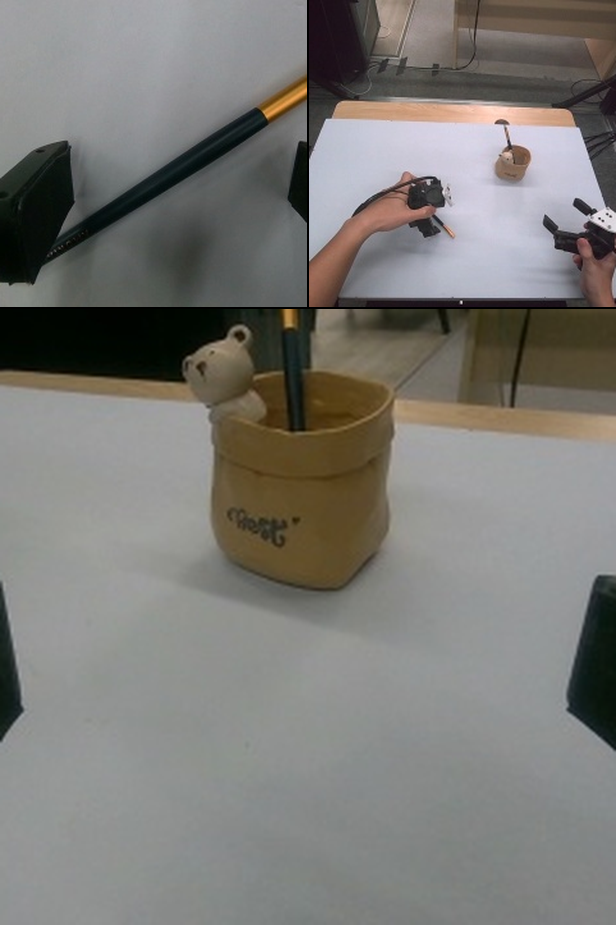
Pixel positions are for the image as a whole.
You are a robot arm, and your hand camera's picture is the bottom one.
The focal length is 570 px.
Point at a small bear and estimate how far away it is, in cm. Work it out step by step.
Position in the image: (223, 370)
Opposite edges: (188, 383), (254, 371)
Span in pixels = √((254 − 188)² + (383 − 371)²) = 67 px
True span ≈ 2.7 cm
Distance = focal length × true span / span in pixels = 570 × 2.7 / 67 = 23.0 cm
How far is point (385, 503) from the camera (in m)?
0.26
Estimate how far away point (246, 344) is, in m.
0.23
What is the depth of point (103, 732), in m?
0.21
